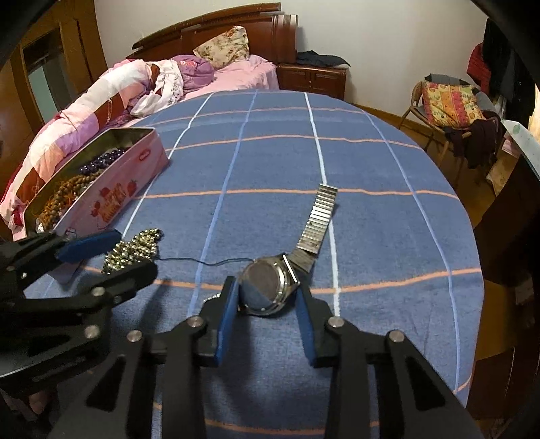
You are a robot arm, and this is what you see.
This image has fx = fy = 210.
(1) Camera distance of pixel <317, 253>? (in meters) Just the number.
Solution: 0.140
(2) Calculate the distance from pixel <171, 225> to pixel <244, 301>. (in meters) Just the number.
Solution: 0.097
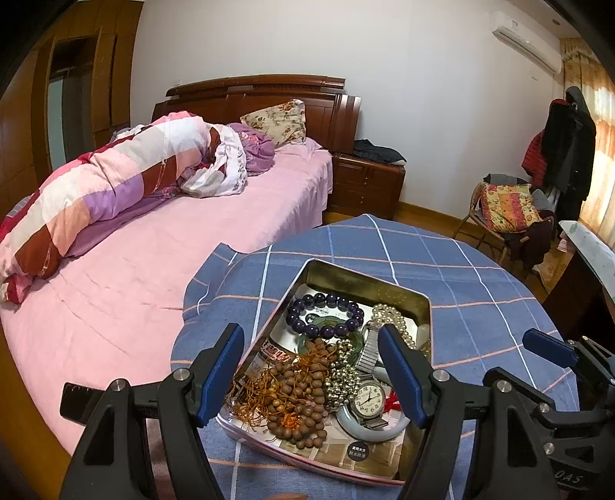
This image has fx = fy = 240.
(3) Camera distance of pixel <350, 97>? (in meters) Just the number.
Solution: 1.450
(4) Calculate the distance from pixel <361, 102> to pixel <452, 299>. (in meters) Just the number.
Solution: 1.899
